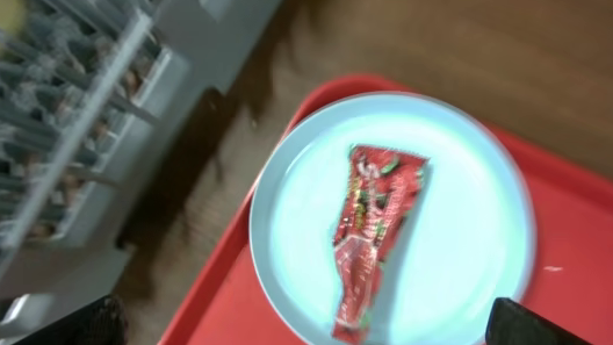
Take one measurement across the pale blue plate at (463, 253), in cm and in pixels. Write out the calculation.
Actual size ≈ 18.9 cm
Opposite edges: (301, 338), (481, 125)
Size in pixels = √((481 − 301)² + (338 − 125)²) = 279 px
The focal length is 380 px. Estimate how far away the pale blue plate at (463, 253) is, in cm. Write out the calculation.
Depth = focal length × actual size ÷ size in pixels = 380 × 18.9 ÷ 279 = 25.7 cm
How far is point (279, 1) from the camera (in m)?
0.327
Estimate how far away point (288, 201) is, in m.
0.286
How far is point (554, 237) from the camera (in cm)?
25.3
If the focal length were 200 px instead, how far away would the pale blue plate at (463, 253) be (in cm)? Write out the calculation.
Depth = focal length × actual size ÷ size in pixels = 200 × 18.9 ÷ 279 = 13.5 cm
